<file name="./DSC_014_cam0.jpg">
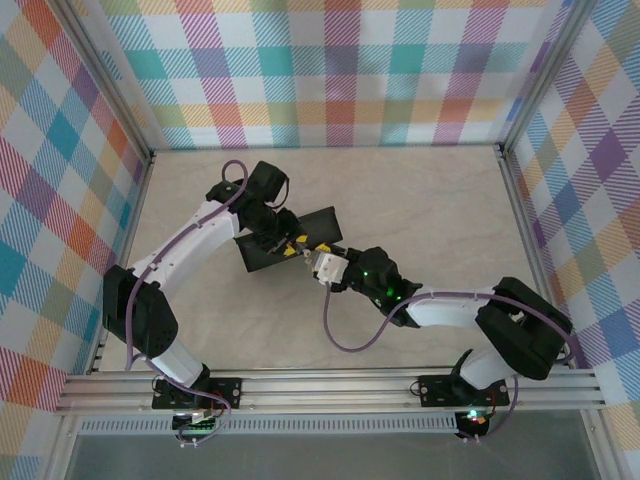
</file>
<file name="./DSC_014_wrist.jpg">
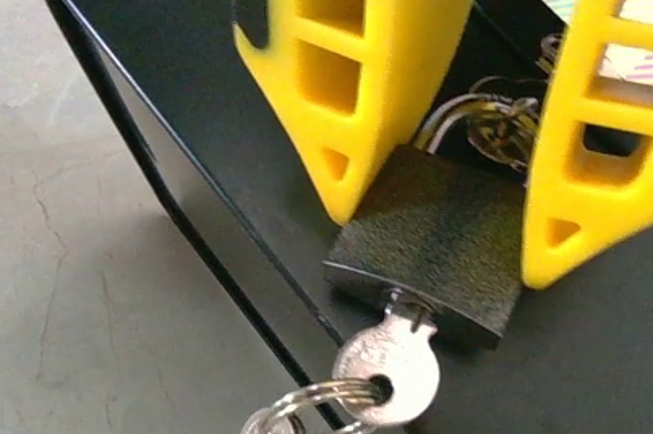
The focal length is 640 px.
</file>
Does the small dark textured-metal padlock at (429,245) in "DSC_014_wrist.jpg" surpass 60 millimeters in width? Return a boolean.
false
